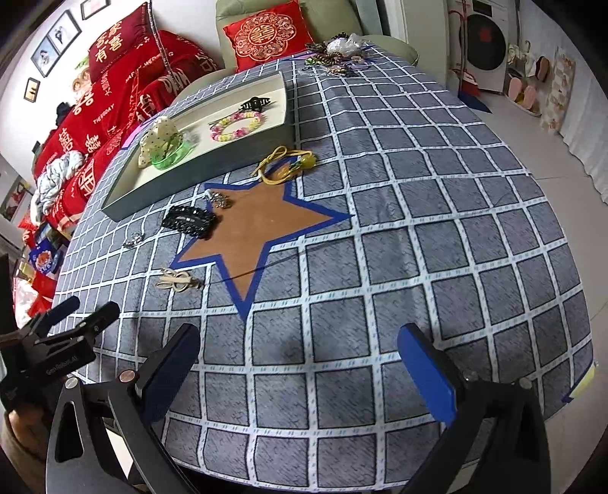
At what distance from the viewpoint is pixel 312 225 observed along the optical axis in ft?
0.57

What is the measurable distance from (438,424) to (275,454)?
99mm

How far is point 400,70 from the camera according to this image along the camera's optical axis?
27.7 cm

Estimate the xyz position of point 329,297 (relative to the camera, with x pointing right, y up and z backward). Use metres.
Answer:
(0.020, -0.024, -0.145)

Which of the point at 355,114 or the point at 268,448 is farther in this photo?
the point at 355,114

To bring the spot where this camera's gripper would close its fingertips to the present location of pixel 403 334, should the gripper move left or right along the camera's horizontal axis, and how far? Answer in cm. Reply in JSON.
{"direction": "right", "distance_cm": 5.0}

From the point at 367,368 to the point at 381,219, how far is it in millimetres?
101

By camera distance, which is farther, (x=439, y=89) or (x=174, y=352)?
(x=439, y=89)

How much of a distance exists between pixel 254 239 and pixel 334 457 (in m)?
0.16

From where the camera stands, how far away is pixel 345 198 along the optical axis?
0.18 m

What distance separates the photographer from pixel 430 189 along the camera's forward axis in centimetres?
15.8

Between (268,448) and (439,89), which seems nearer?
(268,448)

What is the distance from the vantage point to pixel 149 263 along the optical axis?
0.679ft

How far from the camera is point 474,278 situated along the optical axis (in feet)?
0.40

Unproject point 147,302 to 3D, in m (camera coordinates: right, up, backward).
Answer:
(-0.142, -0.041, -0.185)

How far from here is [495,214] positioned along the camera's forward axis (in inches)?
5.24

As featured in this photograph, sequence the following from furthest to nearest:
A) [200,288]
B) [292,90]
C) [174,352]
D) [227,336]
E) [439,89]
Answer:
[292,90]
[439,89]
[200,288]
[227,336]
[174,352]

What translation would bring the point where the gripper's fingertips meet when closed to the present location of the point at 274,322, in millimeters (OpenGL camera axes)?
(-16, -4, -18)

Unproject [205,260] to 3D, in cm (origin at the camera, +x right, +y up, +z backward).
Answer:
(-7.8, 0.0, -18.7)

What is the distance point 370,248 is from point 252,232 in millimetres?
93

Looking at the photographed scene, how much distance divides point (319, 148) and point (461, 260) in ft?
0.54

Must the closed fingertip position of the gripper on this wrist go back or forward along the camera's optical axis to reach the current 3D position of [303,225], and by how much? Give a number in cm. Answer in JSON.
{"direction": "forward", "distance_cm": 4.6}

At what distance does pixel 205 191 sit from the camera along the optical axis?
8.57 inches

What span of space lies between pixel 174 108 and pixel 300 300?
2.114ft

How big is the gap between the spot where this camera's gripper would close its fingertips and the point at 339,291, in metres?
0.03

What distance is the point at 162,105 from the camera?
2.559 ft

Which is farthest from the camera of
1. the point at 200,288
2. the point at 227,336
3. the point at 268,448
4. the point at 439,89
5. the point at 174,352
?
the point at 439,89
